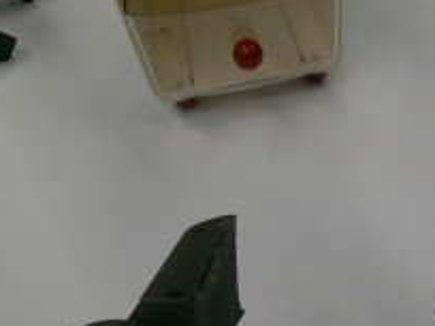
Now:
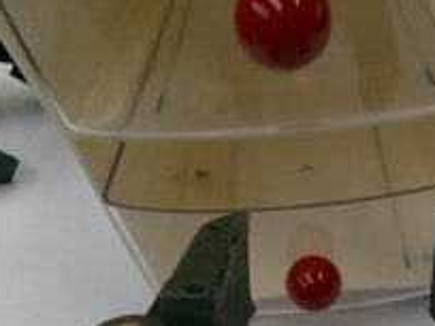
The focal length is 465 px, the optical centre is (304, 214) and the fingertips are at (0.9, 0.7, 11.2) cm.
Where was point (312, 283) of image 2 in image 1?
[248, 52]
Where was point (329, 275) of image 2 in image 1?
[256, 48]
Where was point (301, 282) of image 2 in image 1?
[241, 53]
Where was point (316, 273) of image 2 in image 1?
[249, 46]
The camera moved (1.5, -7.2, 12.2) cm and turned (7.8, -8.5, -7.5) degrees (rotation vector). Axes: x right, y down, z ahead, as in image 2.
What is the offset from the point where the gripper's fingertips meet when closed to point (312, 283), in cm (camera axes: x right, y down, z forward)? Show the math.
Same point in image 1: (248, 52)
Lens distortion: small
With the camera's turn undone = (248, 52) rotated by (-7.8, 8.5, 7.5) degrees = (335, 119)
Shift in y = 119 - 283 = -164 px
Pixels from centre = 119 - 214 = -95 px
Depth = (focal length * move down - pixels from centre * move ahead) / shift = (465 * (-7.2) - (-95) * 12.2) / (-164) = (-3348 - (-1159)) / (-164) = -2189 / (-164) = 13.3 cm
Right of the camera = (x - centre x) * depth / focal length = (312 - 304) * 13.3 / 465 = 0.2 cm
Down from the camera = (y - centre y) * depth / focal length = (283 - 214) * 13.3 / 465 = 2.0 cm
Offset = (right, down, depth) - fingertips = (0.2, 2.0, 13.3) - (0.9, 0.7, 11.2) = (-0.7, 1.3, 2.1) cm
Between the fingers? no
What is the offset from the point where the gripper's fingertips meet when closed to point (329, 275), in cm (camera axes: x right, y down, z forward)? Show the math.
Same point in image 1: (256, 48)
Lens distortion: small
With the camera's turn undone = (256, 48) rotated by (-7.8, 8.5, 7.5) degrees = (343, 116)
Shift in y = 116 - 275 = -159 px
Pixels from centre = 116 - 214 = -98 px
Depth = (focal length * move down - pixels from centre * move ahead) / shift = (465 * (-7.2) - (-98) * 12.2) / (-159) = (-3348 - (-1195.6)) / (-159) = -2152.4 / (-159) = 13.5 cm
Right of the camera = (x - centre x) * depth / focal length = (329 - 304) * 13.5 / 465 = 0.7 cm
Down from the camera = (y - centre y) * depth / focal length = (275 - 214) * 13.5 / 465 = 1.8 cm
Offset = (right, down, depth) - fingertips = (0.7, 1.8, 13.5) - (0.9, 0.7, 11.2) = (-0.2, 1.1, 2.3) cm
Between the fingers? no
